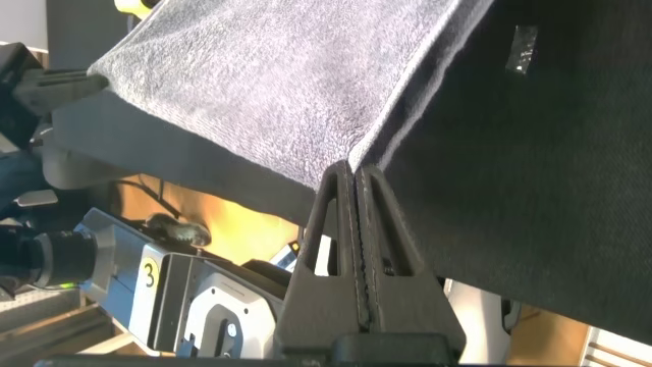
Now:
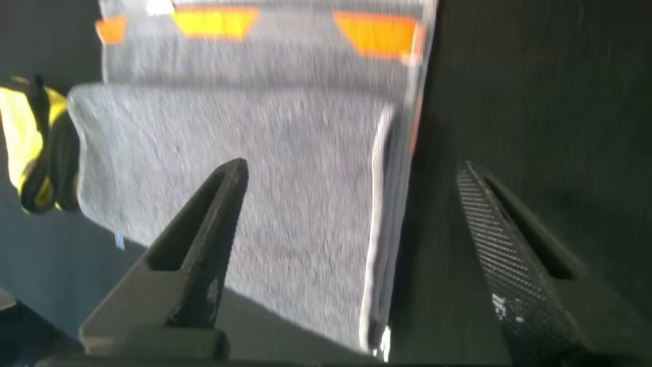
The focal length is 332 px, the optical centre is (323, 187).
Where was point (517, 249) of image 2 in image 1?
on the gripper
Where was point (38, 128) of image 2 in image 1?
out of view
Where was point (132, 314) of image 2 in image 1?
on the gripper
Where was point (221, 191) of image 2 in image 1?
on the gripper
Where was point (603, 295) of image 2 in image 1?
on the gripper
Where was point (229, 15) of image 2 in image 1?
out of view
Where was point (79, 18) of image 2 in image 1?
out of view
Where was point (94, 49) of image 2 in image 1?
out of view
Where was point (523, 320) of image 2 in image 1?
on the gripper
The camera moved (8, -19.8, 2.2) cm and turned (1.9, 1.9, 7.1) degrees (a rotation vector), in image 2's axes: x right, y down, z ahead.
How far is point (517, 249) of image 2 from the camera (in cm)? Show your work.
Same point in image 1: it moves with the camera, so can't triangulate
Estimated depth ≈ 9.2 cm
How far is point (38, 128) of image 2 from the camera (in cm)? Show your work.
Same point in image 1: out of view, so can't triangulate
Estimated depth ≈ 36.4 cm
